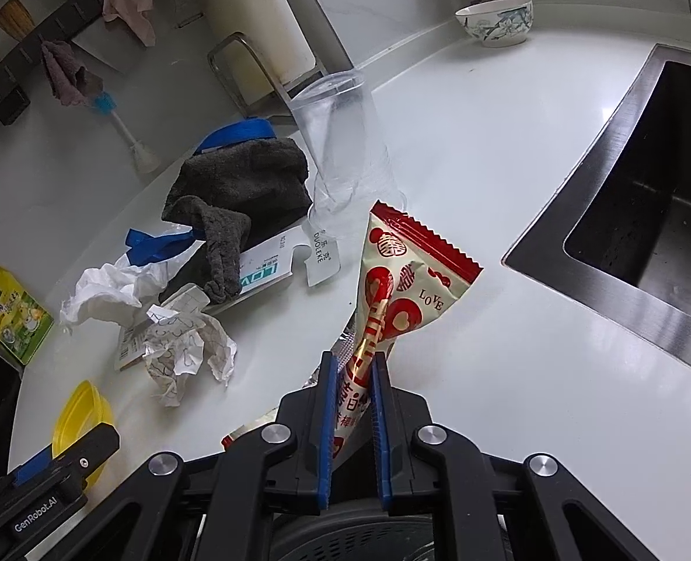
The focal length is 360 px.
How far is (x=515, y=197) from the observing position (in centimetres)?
19.6

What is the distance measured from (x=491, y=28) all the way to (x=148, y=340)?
50.8 centimetres

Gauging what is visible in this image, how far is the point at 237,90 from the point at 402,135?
408 millimetres

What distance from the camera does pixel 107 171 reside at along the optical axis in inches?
20.30

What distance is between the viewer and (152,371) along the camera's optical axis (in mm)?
187

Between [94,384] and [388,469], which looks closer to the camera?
[388,469]

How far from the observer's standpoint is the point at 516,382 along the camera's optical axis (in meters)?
0.129

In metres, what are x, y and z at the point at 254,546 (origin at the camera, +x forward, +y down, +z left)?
(0.047, 0.045, 0.015)

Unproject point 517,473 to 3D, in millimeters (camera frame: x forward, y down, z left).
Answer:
(65, 43, -39)

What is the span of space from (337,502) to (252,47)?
1.590 ft

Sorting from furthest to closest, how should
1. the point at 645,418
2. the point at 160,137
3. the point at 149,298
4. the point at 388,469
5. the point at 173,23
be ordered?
the point at 160,137 > the point at 173,23 > the point at 149,298 > the point at 645,418 > the point at 388,469

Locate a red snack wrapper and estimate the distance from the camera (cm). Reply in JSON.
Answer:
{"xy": [396, 287], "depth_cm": 11.9}

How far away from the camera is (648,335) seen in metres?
0.109

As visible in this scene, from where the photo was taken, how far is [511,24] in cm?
34.2

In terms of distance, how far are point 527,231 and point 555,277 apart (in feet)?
0.117

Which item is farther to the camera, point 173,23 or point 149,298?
point 173,23

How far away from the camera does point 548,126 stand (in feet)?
0.744

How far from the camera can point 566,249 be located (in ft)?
0.517
